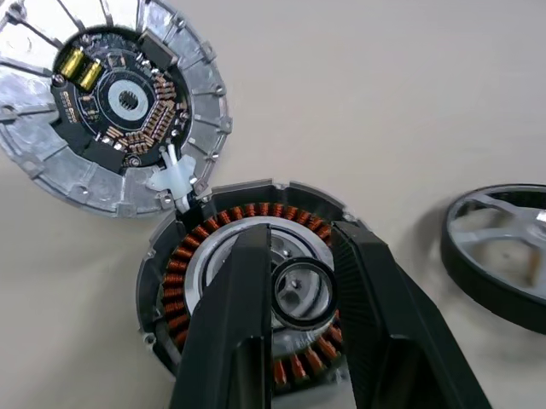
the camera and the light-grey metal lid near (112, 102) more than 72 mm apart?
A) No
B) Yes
B
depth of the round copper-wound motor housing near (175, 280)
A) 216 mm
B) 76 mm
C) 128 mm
C
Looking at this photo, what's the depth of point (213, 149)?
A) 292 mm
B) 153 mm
B
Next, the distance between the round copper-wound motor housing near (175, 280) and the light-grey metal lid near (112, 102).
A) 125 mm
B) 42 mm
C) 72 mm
C
